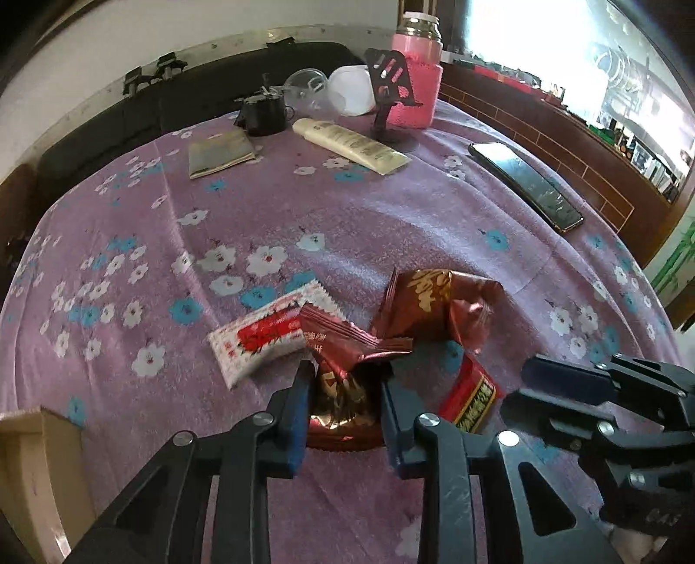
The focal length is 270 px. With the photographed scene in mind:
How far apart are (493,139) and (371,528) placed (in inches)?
17.87

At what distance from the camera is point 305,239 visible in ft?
0.597

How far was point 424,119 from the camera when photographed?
0.987ft

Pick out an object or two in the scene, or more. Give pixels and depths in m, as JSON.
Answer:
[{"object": "booklet", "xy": [222, 152], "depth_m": 0.264}, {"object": "dark red foil snack packet", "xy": [348, 369], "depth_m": 0.102}, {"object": "crumpled brown-red bag", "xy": [439, 300], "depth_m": 0.130}, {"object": "white-and-red packet", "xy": [265, 332], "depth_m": 0.132}]

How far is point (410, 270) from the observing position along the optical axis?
15.8 cm

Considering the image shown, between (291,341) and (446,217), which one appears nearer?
(291,341)

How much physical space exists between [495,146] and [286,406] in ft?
1.255

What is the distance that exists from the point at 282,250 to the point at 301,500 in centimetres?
15.0

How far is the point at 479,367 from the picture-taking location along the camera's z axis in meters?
0.121

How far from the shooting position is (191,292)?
0.507ft

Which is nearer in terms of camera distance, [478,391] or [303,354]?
[478,391]

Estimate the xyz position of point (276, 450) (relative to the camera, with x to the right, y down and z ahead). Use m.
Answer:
(-0.020, 0.045, 0.069)

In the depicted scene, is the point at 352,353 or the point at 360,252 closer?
the point at 352,353

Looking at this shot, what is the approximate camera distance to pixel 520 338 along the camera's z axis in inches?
5.57

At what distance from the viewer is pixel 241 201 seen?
209 mm

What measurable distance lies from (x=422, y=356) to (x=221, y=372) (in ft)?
0.357

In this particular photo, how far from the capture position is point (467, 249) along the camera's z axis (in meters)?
0.182

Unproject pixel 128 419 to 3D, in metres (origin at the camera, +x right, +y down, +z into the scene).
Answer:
(-0.127, 0.071, 0.107)
